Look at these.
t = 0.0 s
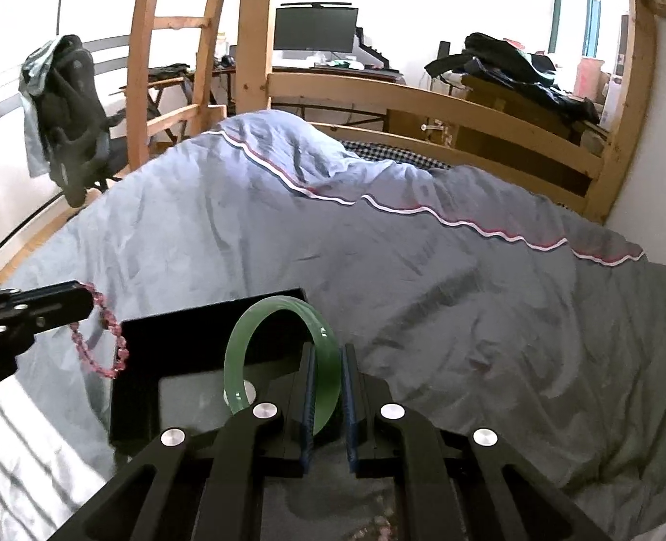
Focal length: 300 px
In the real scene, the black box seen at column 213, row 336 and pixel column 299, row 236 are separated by 8 in, point to point.
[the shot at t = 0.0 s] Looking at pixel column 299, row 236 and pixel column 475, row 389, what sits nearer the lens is pixel column 475, row 389.
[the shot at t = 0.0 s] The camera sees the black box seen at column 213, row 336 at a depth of 10 in.
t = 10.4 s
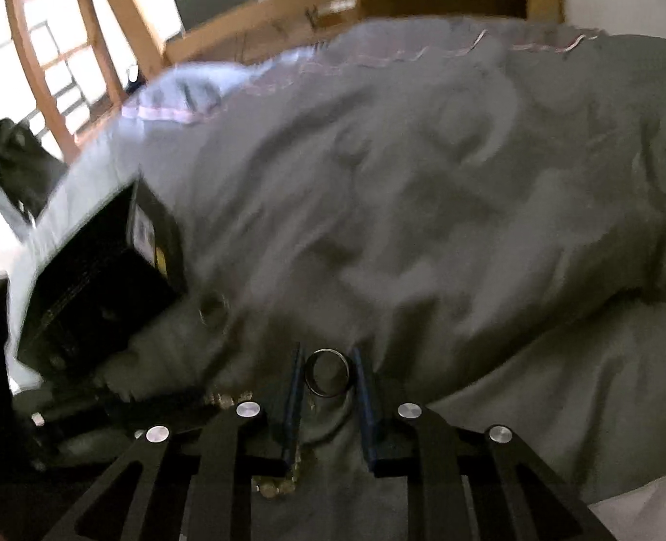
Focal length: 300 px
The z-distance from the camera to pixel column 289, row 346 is 6 in.
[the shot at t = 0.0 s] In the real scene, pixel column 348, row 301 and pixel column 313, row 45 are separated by 70 in, point to point.
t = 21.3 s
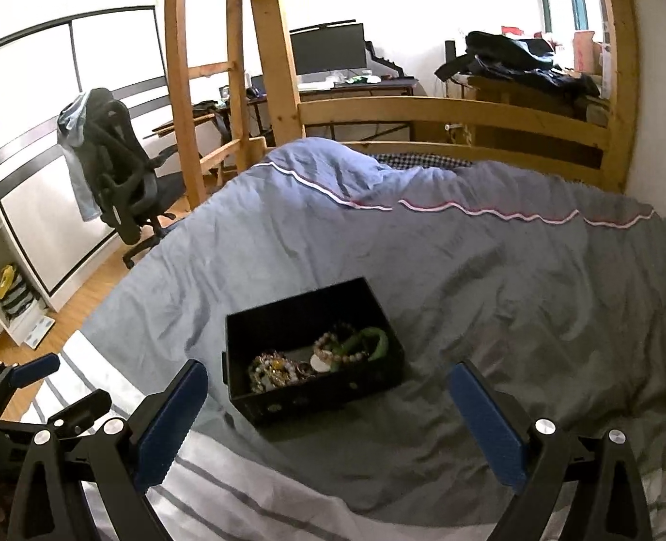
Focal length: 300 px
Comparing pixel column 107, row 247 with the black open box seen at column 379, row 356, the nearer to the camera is the black open box seen at column 379, row 356.
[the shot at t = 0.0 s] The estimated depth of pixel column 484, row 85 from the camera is 25 in.
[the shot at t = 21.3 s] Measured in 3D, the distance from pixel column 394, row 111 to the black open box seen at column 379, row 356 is 29 in.
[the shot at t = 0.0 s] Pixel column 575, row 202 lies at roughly 26 in from the camera.
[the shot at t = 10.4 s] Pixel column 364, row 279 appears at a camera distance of 6 in.
